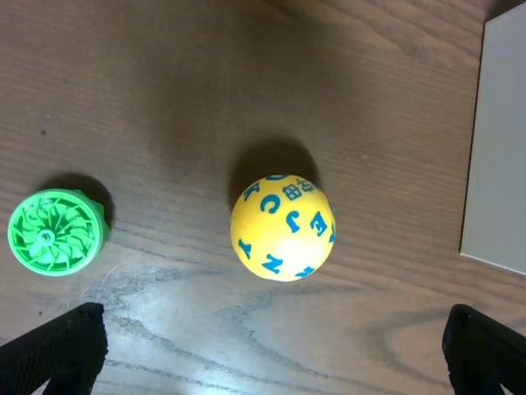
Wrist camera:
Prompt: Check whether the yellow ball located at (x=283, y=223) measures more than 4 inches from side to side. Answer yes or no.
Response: no

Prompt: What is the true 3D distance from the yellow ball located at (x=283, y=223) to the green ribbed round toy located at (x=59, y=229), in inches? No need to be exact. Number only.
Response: 5

